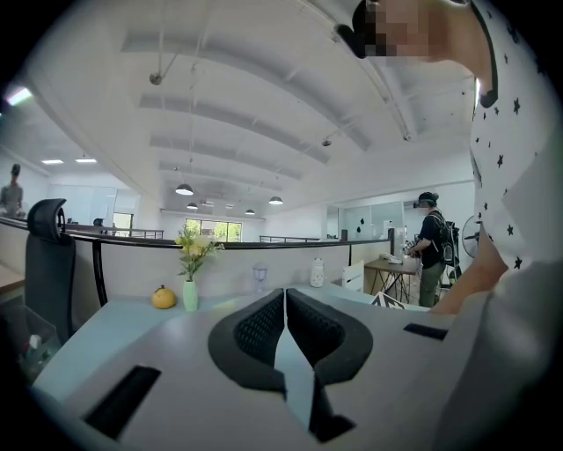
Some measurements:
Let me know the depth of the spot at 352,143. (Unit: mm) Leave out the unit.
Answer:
2994
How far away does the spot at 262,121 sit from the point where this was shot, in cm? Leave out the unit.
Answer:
263.2
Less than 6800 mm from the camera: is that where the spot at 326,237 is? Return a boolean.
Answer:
True
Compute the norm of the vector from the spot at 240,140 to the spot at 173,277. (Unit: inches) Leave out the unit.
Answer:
149.7
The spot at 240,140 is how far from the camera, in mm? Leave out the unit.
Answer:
3220
